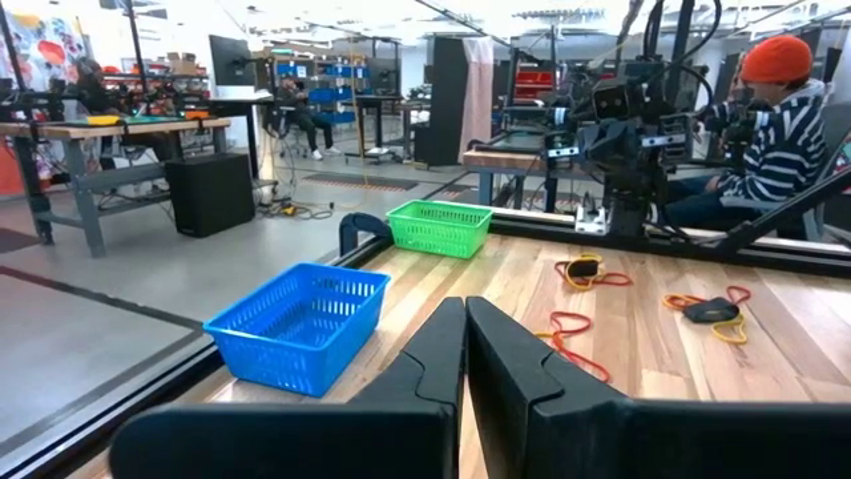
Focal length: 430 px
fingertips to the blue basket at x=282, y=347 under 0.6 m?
yes
